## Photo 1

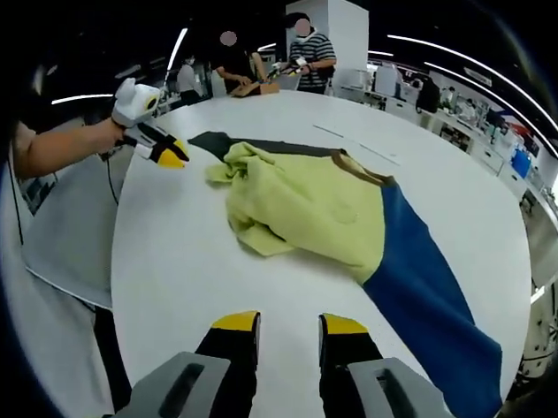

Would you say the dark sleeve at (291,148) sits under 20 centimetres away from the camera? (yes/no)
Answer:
No.
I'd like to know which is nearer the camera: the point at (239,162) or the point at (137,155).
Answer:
The point at (239,162).
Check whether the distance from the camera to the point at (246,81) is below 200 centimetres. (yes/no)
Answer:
Yes.
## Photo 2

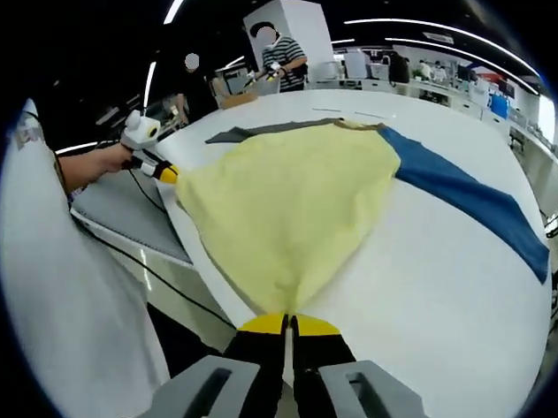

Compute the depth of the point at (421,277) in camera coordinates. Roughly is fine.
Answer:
11 centimetres.
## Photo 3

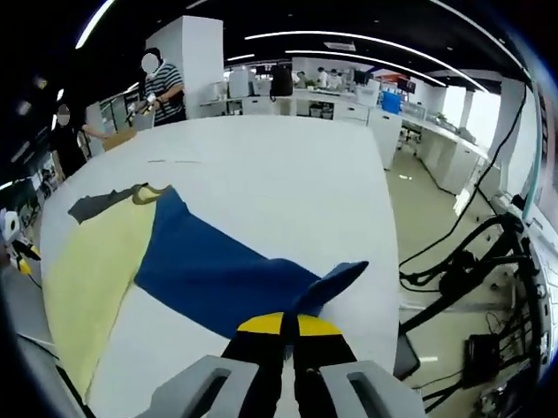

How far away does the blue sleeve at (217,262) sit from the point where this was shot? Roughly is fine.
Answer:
21 centimetres.
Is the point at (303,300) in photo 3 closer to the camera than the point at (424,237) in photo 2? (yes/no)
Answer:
Yes.
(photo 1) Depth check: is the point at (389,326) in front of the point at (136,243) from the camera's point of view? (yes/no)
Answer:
Yes.
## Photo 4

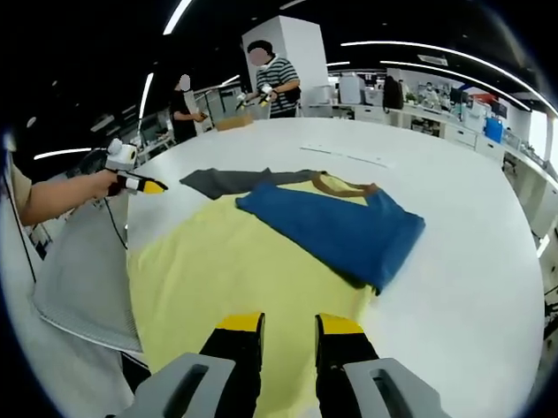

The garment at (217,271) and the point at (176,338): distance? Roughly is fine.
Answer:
10 centimetres.
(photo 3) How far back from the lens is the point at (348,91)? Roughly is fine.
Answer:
443 centimetres.
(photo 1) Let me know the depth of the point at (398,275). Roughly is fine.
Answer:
15 centimetres.
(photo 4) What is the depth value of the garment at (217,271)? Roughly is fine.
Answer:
22 centimetres.
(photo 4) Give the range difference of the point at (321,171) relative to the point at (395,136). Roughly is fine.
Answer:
-22 centimetres.
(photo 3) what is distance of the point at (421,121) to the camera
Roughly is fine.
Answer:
178 centimetres.
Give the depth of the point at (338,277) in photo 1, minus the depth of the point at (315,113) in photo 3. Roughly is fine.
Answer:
-412 centimetres.
